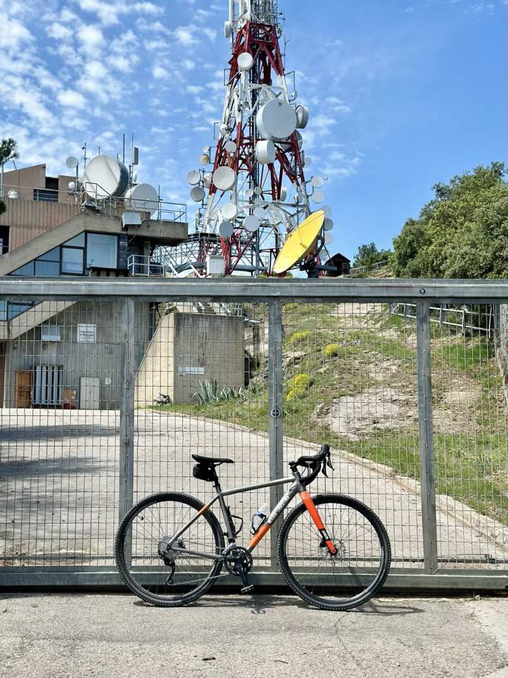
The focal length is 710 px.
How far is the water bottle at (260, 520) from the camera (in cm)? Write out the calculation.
Endpoints: (269, 508), (250, 530)
Actual span ≈ 21.8 cm
Span in the image = sqrt((269 - 250)^2 + (530 - 508)^2) = 29 px
Depth = focal length * actual span / span in the image = 710 * 21.8 / 29 = 533.7 cm
